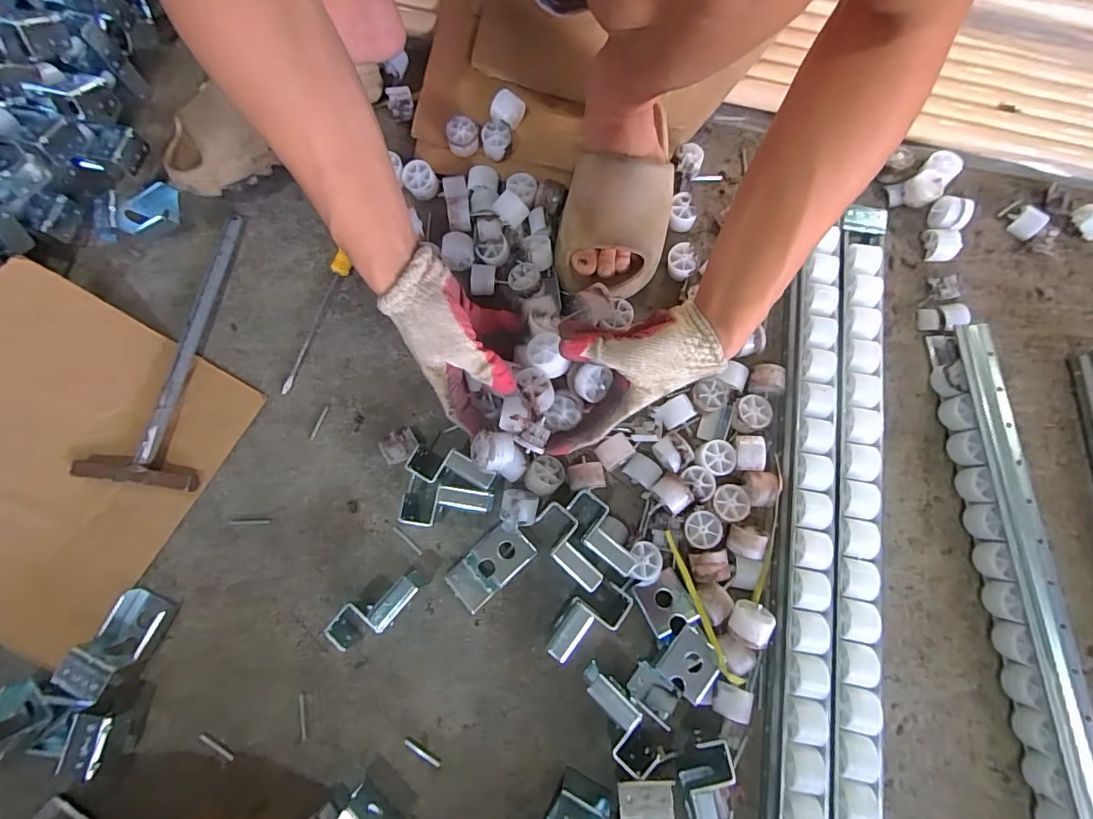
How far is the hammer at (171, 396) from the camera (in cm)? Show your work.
Edges: (242, 218), (73, 476)
Physical size parallel to the image plane: about 31.8 cm
Size in pixels = sqrt((242 - 73)^2 + (476 - 218)^2) = 308 px
Focal length: about 470 px
Depth = focal length * physical size / size in pixels = 470 * 31.8 / 308 = 48.5 cm
